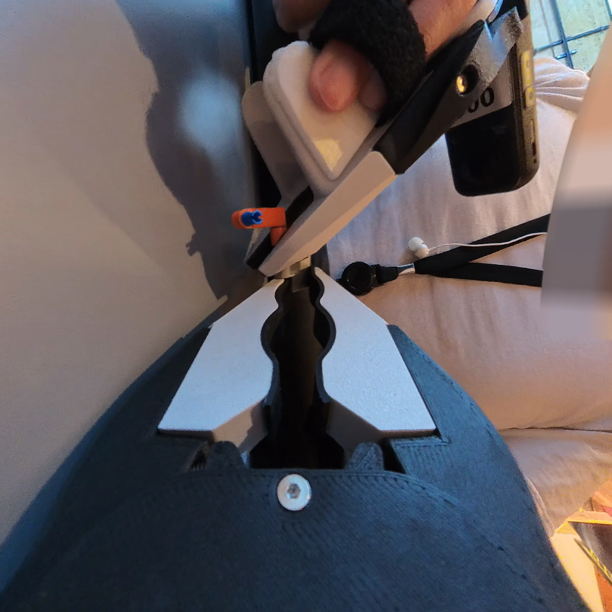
the point at (441, 281) or the point at (40, 39) nearer camera: The point at (40, 39).
the point at (263, 392) distance from lens: 7.3 cm.
the point at (380, 263) camera range: 27.1 cm.
the point at (552, 24) ↔ the point at (380, 263) distance: 575.3 cm.
the point at (247, 216) distance from viewpoint: 10.8 cm.
viewer distance to the point at (416, 195): 27.0 cm.
the point at (552, 24) depth value: 351.7 cm.
